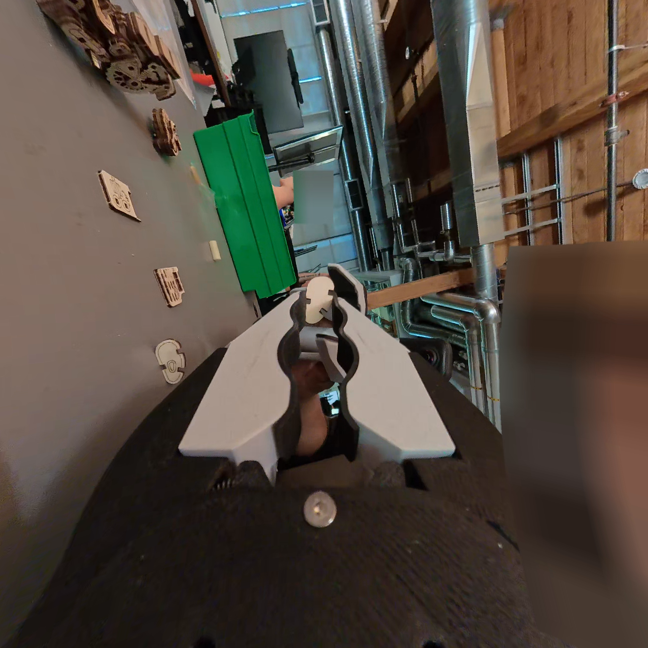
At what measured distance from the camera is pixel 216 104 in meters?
3.020

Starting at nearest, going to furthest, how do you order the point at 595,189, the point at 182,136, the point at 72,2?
the point at 72,2
the point at 182,136
the point at 595,189

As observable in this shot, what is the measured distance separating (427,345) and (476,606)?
24.8cm

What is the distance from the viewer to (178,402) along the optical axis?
0.075m

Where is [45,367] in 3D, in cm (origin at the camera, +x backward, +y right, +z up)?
(-9.7, -10.0, -1.6)

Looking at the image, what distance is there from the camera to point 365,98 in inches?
192.23

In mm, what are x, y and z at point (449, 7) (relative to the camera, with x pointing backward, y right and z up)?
(-2202, 1013, 2563)

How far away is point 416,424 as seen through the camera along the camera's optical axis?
0.070 meters

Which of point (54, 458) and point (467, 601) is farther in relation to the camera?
point (54, 458)

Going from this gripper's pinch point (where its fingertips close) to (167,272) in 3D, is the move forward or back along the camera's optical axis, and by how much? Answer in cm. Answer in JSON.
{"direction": "forward", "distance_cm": 5.6}

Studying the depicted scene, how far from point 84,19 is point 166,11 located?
535mm

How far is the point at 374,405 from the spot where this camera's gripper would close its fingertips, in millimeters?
87

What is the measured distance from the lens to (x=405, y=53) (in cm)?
415.3

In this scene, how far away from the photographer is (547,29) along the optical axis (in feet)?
7.647

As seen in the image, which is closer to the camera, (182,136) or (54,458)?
(54,458)

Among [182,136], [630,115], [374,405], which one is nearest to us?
[374,405]

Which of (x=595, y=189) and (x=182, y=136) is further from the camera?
(x=595, y=189)

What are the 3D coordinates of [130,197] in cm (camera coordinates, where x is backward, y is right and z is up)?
(-18.9, -13.5, 8.8)

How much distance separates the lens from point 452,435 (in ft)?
0.221

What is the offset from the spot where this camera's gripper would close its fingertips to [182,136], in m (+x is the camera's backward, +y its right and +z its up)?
(-0.216, -0.193, 0.240)

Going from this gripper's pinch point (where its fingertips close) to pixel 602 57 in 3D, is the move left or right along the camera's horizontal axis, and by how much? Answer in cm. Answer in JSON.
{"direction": "right", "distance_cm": 207.8}

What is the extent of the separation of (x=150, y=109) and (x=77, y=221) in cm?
22.2

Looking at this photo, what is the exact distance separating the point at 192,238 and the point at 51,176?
181 millimetres

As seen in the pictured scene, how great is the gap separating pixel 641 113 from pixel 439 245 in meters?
2.293

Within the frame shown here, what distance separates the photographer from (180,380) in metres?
0.189

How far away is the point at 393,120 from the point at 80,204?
5.530m

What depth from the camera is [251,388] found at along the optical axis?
0.080 metres
